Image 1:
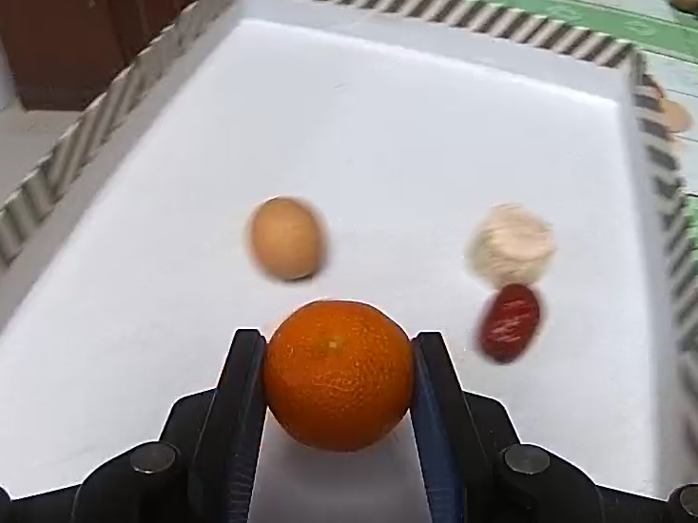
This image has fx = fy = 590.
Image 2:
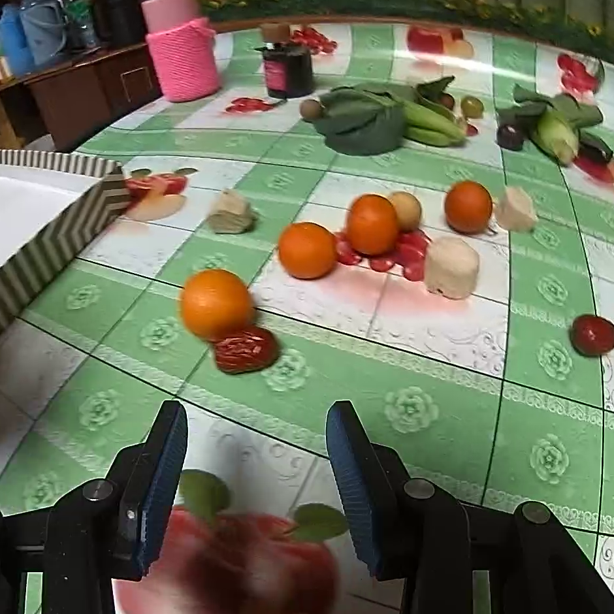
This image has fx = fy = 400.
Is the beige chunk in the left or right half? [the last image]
Right.

